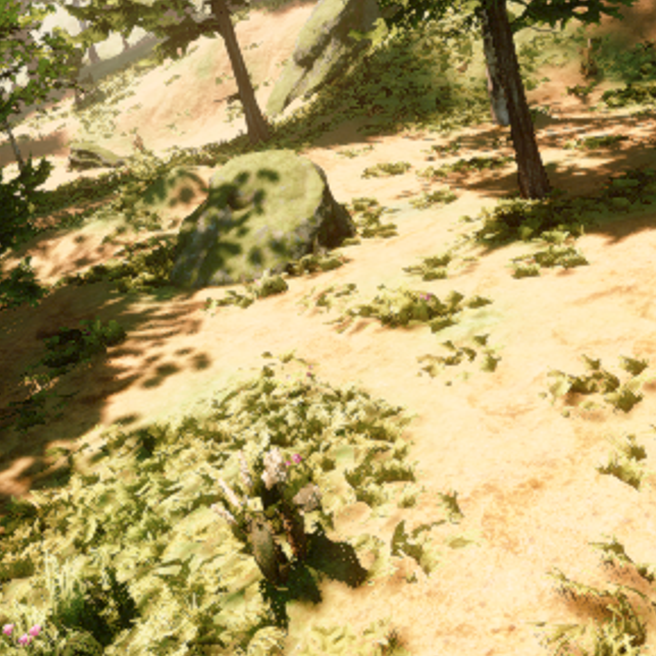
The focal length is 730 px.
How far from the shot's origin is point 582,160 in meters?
11.3

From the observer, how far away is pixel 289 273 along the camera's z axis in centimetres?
964

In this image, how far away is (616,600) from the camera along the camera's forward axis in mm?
3739

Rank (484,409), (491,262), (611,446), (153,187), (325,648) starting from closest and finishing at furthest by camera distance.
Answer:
(325,648)
(611,446)
(484,409)
(491,262)
(153,187)

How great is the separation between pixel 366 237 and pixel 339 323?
305 cm

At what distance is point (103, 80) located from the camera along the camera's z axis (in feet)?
114

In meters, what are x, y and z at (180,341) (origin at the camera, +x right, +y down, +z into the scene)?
(-1.66, 0.09, 8.25)

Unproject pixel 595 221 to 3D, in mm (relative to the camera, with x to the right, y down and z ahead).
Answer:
(3198, -1329, 8682)

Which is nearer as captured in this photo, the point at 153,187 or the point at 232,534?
the point at 232,534

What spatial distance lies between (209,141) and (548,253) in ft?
65.1

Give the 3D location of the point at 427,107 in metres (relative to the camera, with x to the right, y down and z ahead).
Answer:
(2.48, -5.52, 17.39)

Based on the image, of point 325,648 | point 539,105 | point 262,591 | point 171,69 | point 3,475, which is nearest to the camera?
point 325,648

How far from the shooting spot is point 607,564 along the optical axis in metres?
3.95

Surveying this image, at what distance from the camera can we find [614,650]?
11.1 ft

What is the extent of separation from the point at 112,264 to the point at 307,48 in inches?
575

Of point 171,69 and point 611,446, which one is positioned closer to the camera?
point 611,446

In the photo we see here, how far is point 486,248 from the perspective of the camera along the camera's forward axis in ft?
28.7

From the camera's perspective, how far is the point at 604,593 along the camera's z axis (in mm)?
3614

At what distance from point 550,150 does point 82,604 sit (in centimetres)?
1068

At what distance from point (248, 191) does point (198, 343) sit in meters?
3.69

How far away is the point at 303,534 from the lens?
173 inches

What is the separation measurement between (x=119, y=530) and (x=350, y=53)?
2042cm
